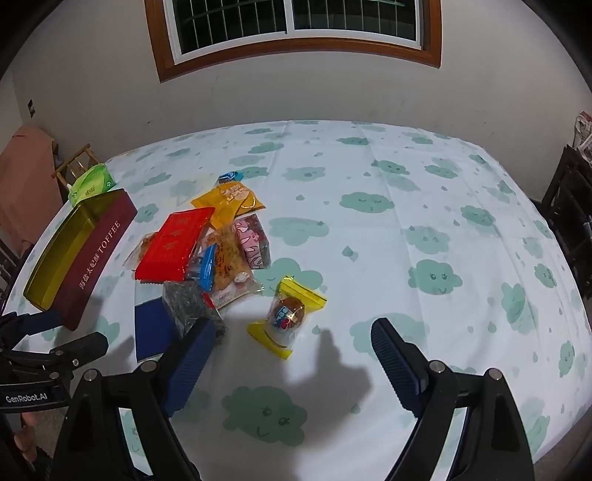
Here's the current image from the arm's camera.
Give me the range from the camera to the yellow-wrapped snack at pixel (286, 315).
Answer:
169 mm.
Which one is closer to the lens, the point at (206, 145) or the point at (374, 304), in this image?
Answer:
The point at (374, 304).
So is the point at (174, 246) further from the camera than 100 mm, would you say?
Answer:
Yes.
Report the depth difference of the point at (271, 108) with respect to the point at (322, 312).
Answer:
839 mm.
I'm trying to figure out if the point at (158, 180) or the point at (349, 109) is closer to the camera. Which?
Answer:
The point at (158, 180).
